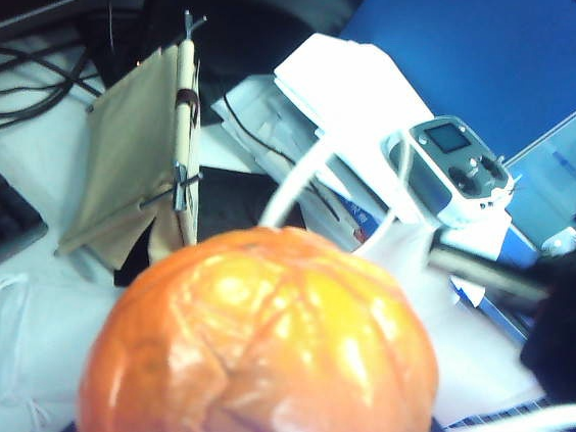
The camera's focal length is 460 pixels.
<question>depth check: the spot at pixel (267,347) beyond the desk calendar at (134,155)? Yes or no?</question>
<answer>No</answer>
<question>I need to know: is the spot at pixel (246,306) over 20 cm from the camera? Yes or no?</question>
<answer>No</answer>
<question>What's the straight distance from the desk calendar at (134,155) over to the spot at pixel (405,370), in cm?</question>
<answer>Roughly 39.0 cm.</answer>
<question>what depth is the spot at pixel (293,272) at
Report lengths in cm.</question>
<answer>Maybe 8.6 cm.</answer>
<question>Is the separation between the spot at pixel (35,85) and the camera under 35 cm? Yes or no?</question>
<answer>No</answer>
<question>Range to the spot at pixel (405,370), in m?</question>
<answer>It's roughly 0.082 m from the lens.</answer>
